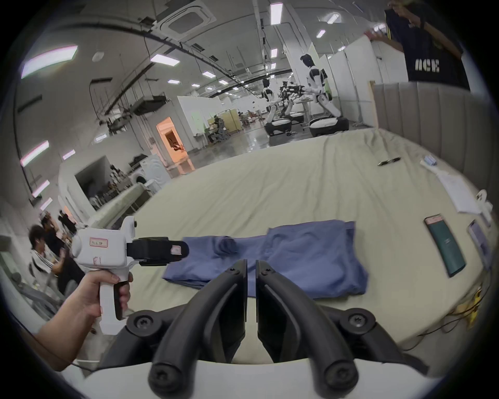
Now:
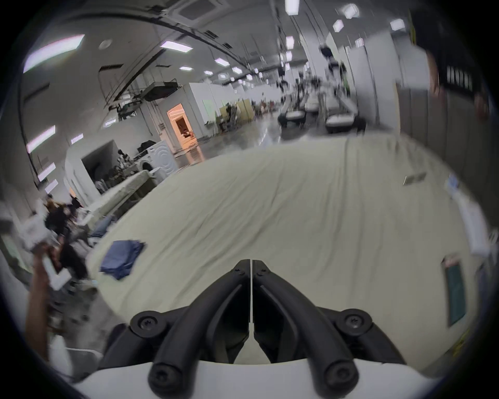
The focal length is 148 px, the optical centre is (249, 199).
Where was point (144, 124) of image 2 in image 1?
[134, 138]
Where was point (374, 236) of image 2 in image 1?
[350, 209]
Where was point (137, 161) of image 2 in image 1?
[131, 175]
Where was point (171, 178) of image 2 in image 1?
[165, 189]
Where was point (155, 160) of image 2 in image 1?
[148, 173]
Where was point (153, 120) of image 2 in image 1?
[143, 134]
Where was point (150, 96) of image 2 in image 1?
[140, 110]
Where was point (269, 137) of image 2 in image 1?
[258, 145]
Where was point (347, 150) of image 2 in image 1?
[326, 145]
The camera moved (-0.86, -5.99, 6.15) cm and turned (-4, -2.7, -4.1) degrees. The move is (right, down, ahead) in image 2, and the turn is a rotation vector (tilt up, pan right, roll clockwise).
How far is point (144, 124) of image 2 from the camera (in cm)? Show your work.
Match in image 1: (134, 138)
Lens distortion: too large to triangulate
Estimated depth ~ 564.8 cm
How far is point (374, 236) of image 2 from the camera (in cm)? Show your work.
Match in image 1: (350, 209)
Lens distortion: too large to triangulate
Estimated depth ~ 24.7 cm
